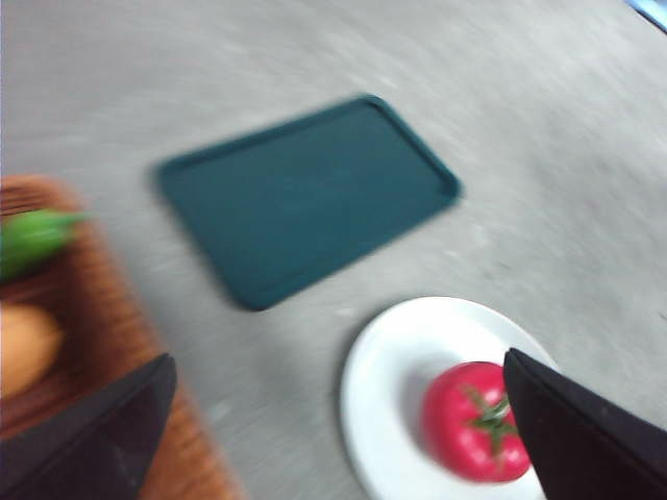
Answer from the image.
What forward advance puts the fingertips level with the tomato in centimeters? A rough figure will do.

14

Tell me the distance from the viewpoint to the green pepper. (in centimeters) A rough figure will do.

28

In the wrist view, how should the gripper be shifted to sit in line with the tomato in centimeters? A rough figure will do.

right: 8 / down: 14

I'm aiming for the green pepper: left or right from here?

left

